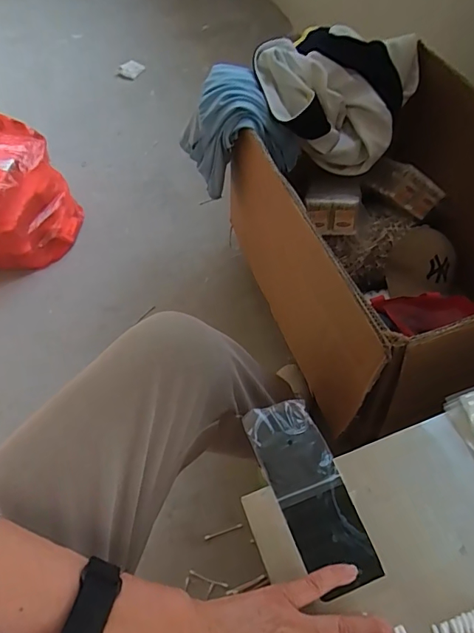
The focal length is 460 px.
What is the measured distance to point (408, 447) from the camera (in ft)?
1.433

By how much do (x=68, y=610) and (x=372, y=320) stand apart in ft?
1.464

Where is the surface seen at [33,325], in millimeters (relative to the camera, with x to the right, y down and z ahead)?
(-488, 22, 1100)

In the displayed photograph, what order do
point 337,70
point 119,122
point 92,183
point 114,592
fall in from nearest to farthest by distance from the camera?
point 114,592 < point 337,70 < point 92,183 < point 119,122

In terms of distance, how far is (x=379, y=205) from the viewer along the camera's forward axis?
3.429 ft

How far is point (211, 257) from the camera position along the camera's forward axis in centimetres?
120.2

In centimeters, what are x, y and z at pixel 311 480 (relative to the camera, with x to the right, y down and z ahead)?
(6.9, 15.2, 42.5)

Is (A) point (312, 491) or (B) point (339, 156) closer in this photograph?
(A) point (312, 491)

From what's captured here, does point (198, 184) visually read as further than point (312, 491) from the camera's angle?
Yes

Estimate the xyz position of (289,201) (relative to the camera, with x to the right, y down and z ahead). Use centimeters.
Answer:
(8.2, -17.9, 71.5)

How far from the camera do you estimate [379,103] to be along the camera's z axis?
2.844ft

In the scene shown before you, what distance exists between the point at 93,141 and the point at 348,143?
914 millimetres

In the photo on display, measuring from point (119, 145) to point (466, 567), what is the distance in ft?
4.637

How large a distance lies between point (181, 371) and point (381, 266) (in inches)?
27.53

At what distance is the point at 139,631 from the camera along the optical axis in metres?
0.289

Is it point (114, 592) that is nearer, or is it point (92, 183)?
point (114, 592)

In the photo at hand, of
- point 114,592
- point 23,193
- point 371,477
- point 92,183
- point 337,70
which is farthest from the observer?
point 92,183

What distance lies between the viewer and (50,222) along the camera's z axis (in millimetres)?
1186

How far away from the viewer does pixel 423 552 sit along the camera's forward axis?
1.290 ft

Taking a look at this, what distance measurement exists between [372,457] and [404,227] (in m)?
0.705

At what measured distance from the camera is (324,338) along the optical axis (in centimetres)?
75.2

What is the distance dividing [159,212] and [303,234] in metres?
0.692

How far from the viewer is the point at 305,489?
42.1 cm
